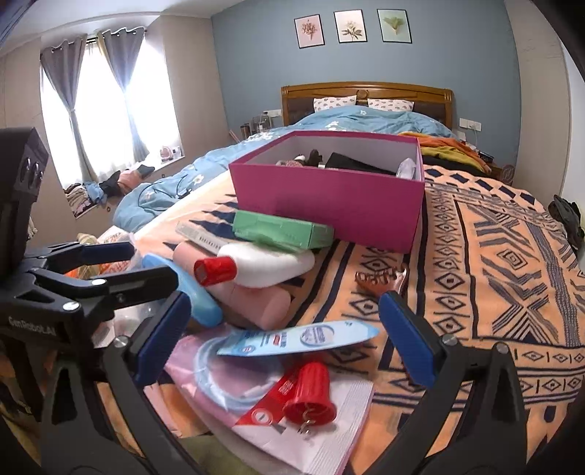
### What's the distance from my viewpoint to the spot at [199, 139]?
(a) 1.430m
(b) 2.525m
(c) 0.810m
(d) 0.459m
b

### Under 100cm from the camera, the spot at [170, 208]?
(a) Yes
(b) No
a

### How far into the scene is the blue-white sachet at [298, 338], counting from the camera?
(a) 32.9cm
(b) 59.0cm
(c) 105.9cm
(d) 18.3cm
d

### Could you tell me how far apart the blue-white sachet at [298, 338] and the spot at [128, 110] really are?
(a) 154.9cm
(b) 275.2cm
b

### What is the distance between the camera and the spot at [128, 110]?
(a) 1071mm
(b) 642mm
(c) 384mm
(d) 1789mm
d

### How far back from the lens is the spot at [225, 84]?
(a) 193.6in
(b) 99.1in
b

